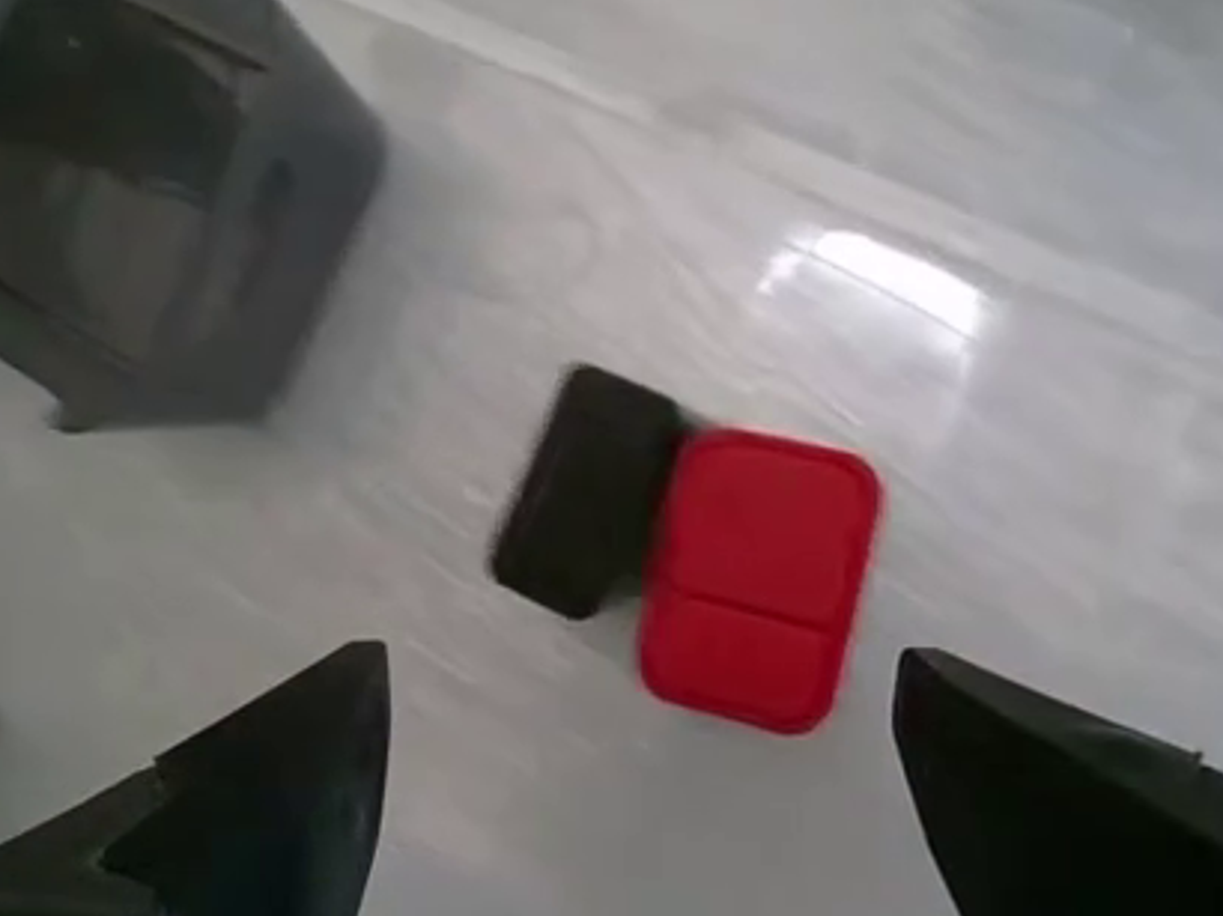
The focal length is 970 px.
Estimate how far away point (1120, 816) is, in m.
0.07
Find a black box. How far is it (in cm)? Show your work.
Position in the image: (586, 490)
Edges: (547, 606), (640, 386)
Span in pixels = sqrt((640 - 547)^2 + (606 - 386)^2) = 239 px
Physical span: about 5.7 cm
Depth = focal length * physical span / span in pixels = 970 * 5.7 / 239 = 23.1 cm
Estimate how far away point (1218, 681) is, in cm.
26.8
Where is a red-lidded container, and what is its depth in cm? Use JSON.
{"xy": [765, 577], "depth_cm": 22.1}
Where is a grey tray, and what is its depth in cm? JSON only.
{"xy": [102, 183], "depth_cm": 36.3}
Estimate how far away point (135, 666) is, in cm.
37.4
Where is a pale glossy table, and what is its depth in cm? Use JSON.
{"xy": [1143, 395], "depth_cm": 27.3}
